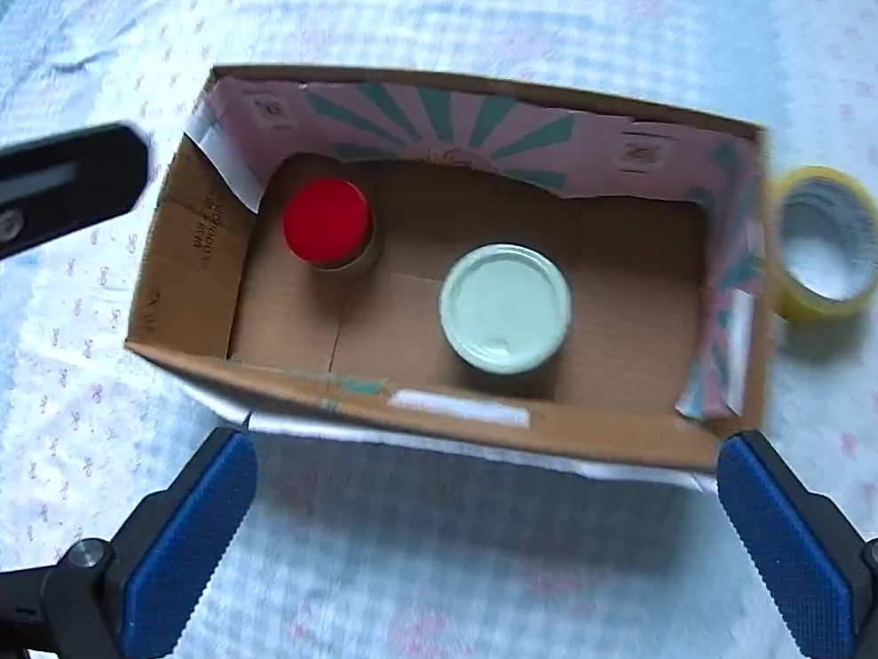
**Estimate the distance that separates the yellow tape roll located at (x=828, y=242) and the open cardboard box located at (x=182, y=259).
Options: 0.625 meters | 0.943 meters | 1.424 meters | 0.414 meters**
0.414 meters

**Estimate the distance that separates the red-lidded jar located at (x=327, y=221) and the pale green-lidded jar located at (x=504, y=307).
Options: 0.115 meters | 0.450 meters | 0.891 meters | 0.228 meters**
0.115 meters

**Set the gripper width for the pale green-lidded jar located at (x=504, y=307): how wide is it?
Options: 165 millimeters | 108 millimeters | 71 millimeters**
71 millimeters

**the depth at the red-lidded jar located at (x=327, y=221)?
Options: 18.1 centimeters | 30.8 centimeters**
30.8 centimeters

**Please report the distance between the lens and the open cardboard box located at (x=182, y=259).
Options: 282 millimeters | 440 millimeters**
282 millimeters

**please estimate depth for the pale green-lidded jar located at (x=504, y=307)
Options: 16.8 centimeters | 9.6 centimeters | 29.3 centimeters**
29.3 centimeters

